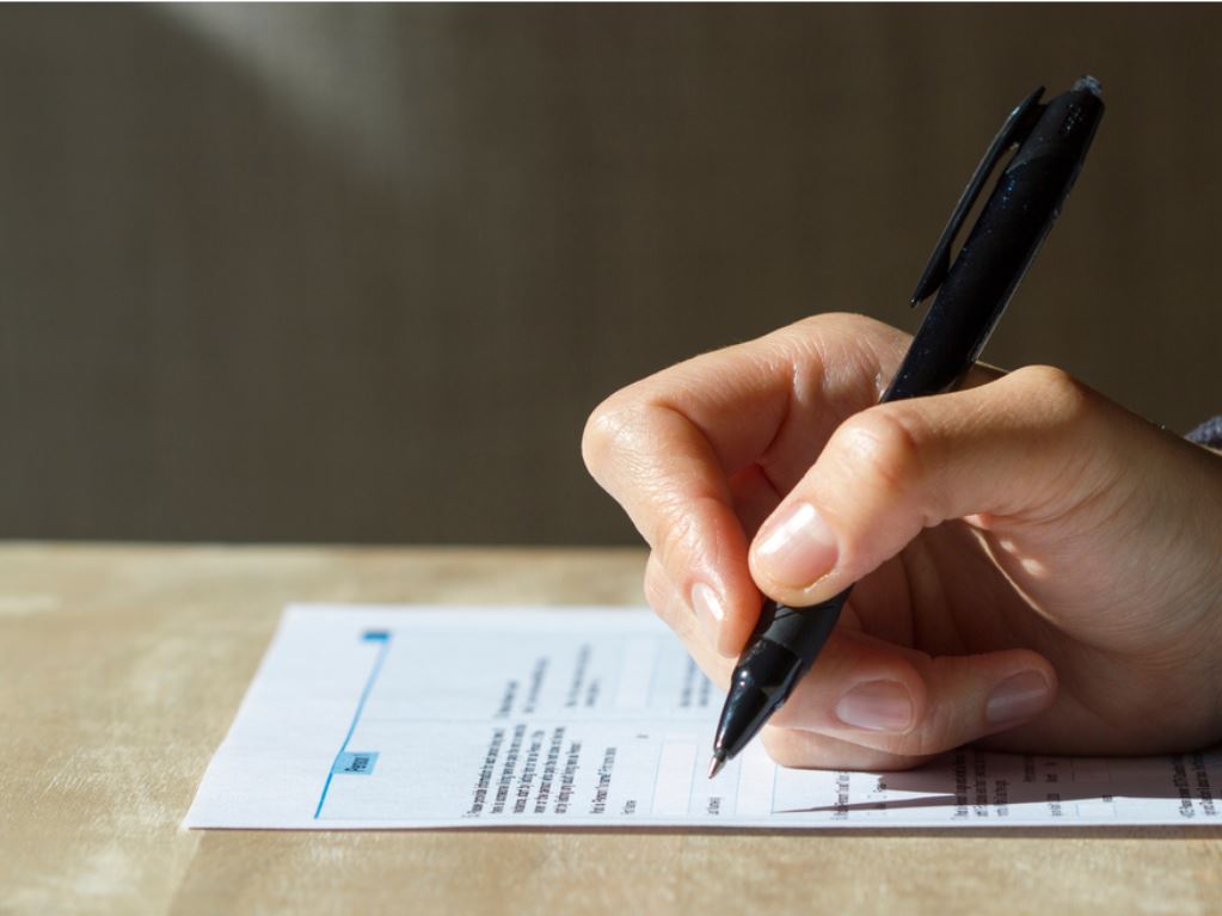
Give the depth of the pen clip relative to the camera. Give it in inches.
Somewhere near 15 inches.
How long does the black pen measure from end to end, in inches?
About 5 inches.
